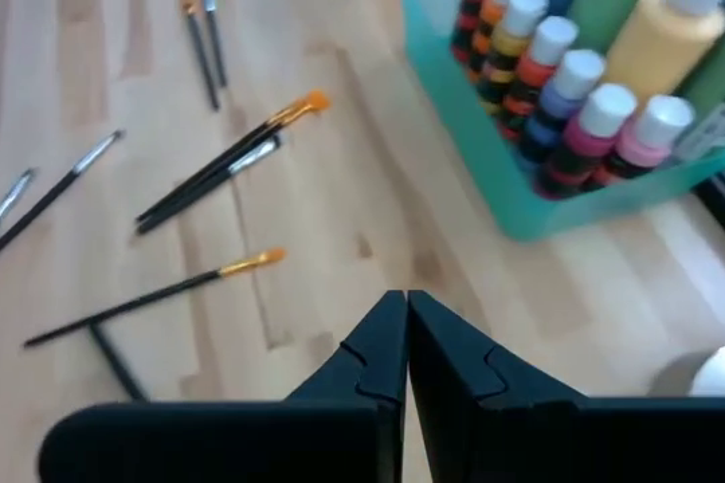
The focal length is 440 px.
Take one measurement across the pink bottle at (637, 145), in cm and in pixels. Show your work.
Real span ≈ 3.2 cm
Endpoints: (621, 134), (661, 162)
Span in pixels = √((661 - 621)² + (162 - 134)²) = 49 px
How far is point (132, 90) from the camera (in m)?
0.384
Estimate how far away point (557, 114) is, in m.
0.300
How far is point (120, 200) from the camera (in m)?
0.330
